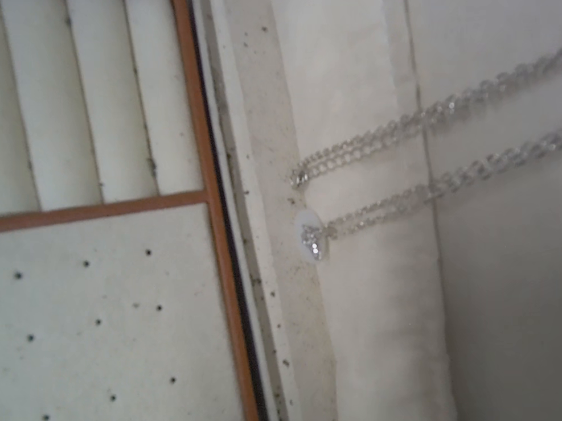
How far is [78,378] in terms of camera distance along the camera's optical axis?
101mm

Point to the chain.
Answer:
[524,68]

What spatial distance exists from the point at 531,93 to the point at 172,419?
0.375 feet

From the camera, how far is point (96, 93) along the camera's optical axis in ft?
0.377

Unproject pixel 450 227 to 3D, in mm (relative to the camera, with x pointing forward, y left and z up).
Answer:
(91, -43, -4)

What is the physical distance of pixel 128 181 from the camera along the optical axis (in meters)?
0.113

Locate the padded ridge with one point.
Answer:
(392,351)

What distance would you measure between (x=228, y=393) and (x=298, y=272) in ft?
0.123

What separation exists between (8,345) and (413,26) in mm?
122

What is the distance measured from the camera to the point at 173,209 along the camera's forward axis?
0.373ft

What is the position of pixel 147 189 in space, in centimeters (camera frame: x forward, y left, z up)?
(11.4, 3.6, 0.5)

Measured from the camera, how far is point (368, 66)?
102 millimetres

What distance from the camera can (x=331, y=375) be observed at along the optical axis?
0.113 m

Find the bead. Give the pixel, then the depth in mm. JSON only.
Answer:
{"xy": [311, 236], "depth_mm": 116}

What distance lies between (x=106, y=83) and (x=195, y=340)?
7.1 centimetres

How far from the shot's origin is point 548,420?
7.3cm

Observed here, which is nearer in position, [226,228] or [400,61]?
[400,61]

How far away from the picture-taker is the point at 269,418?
0.111 m
